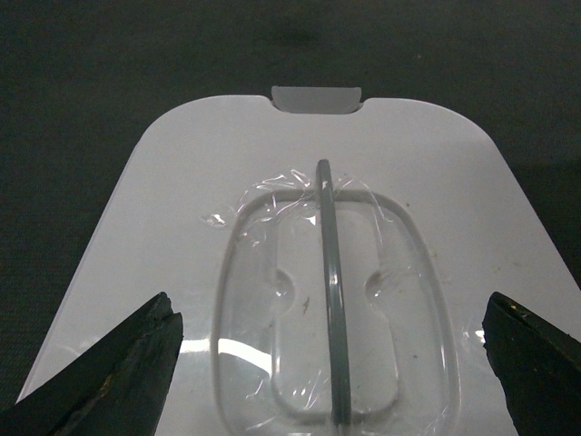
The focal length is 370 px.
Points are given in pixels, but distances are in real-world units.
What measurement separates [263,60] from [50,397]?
34.3cm

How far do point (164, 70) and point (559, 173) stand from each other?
332mm

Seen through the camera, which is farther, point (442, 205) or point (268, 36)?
point (268, 36)

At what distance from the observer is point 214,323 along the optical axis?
0.151m

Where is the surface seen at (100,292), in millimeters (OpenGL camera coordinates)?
(-88, -29, -160)

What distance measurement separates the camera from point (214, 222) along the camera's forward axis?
0.183 m

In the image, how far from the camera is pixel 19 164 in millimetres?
246

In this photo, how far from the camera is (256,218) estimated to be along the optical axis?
0.186 meters

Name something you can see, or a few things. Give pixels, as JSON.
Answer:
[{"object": "grey clasp", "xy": [317, 99]}, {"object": "grey handle", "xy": [331, 301]}]

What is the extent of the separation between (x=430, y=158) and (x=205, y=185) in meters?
0.132

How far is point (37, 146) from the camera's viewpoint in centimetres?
25.9

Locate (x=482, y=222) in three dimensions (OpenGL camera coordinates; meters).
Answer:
(0.095, 0.002, -0.189)

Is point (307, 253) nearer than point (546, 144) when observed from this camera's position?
Yes

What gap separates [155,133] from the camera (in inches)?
8.87

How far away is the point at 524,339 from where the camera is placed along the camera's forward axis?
3.24 inches

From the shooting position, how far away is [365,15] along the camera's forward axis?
0.416 metres

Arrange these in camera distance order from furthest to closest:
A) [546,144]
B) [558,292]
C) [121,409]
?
[546,144] → [558,292] → [121,409]

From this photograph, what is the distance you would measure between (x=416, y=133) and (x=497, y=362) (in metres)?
0.169
